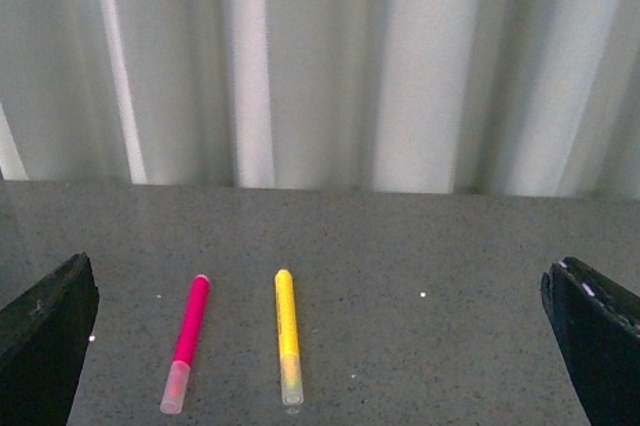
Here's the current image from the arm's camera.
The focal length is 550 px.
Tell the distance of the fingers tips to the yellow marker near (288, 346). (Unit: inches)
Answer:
14 inches
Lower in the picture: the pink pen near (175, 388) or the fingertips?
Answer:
the pink pen near (175, 388)
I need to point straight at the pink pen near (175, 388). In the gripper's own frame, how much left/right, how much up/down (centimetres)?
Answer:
left 8 centimetres and down 29 centimetres
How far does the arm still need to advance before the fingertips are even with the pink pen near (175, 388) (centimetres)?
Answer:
19 centimetres
